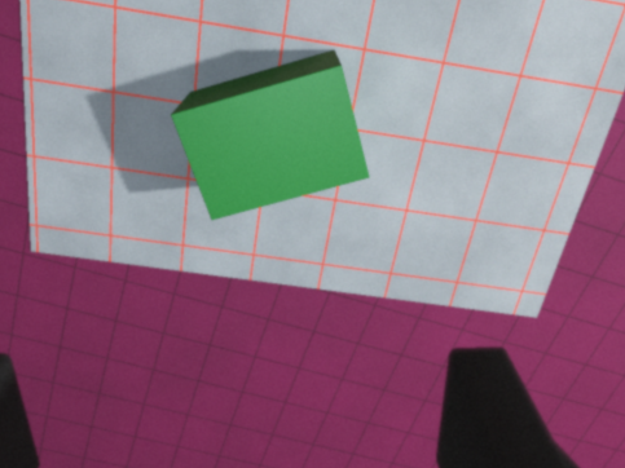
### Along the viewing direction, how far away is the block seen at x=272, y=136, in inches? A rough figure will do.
10 inches.

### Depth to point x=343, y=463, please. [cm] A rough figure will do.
39 centimeters.

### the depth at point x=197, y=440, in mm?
383 millimeters.

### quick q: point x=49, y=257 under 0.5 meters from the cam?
Yep.

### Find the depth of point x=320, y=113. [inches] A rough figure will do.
10 inches.

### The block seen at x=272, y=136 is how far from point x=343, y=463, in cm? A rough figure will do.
25 centimeters.

